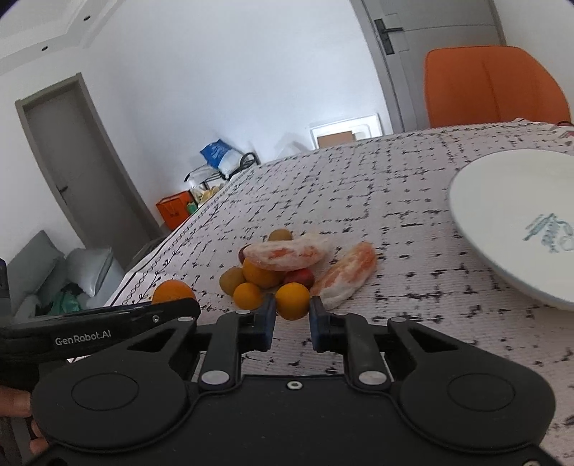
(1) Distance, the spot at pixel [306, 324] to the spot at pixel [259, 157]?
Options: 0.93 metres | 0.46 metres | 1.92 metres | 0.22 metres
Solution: 1.92 metres
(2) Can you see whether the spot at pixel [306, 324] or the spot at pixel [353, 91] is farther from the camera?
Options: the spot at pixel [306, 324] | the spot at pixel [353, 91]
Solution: the spot at pixel [353, 91]
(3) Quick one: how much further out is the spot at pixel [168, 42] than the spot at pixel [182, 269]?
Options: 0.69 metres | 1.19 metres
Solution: 1.19 metres
